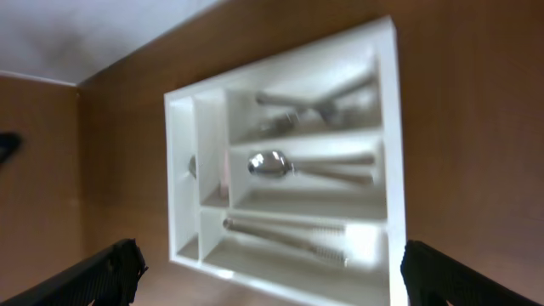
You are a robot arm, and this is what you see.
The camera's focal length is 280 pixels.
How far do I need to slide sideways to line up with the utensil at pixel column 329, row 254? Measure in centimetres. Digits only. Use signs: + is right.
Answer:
+8.2
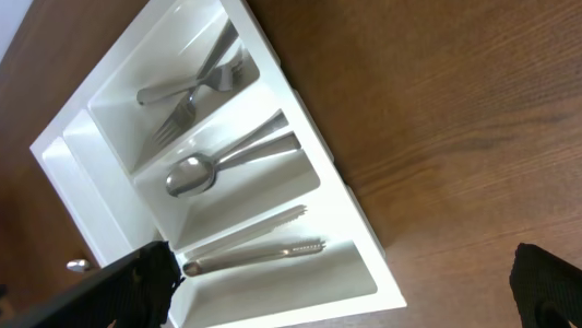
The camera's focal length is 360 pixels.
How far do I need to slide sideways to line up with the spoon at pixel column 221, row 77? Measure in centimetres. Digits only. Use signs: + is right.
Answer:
-12.1
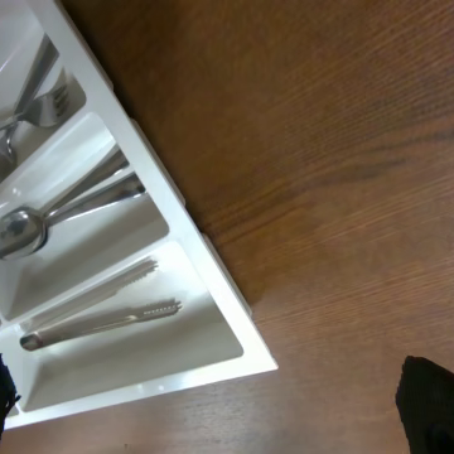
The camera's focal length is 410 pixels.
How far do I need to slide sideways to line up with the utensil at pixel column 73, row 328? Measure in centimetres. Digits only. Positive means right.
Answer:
-13.5
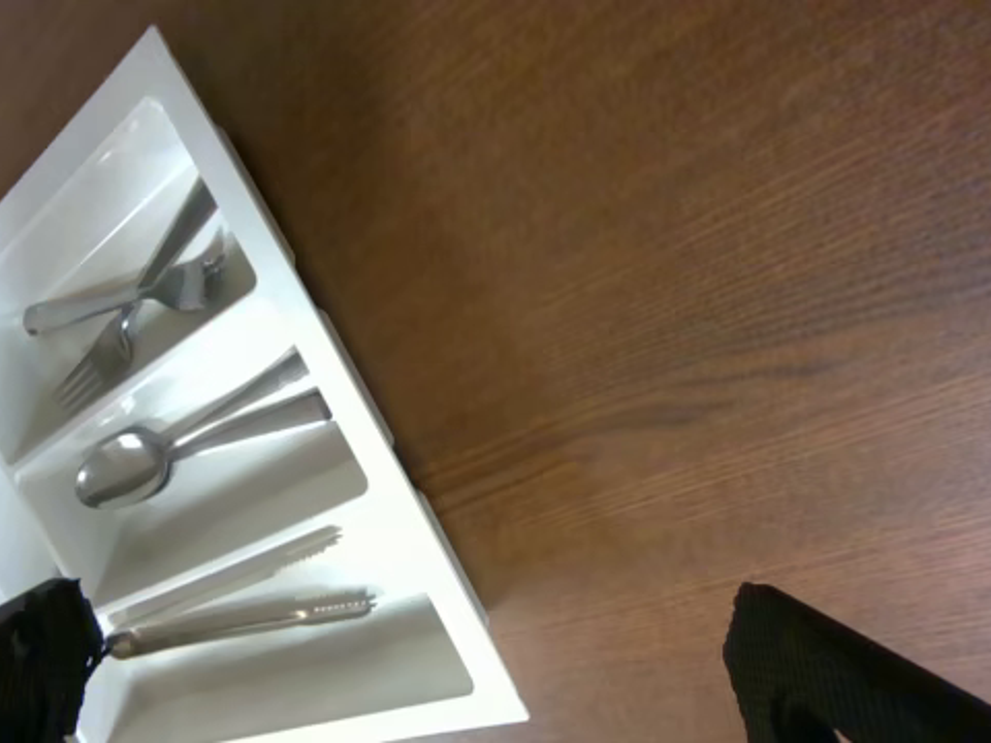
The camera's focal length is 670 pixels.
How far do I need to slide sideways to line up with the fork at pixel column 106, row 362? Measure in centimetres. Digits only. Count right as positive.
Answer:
-18.3
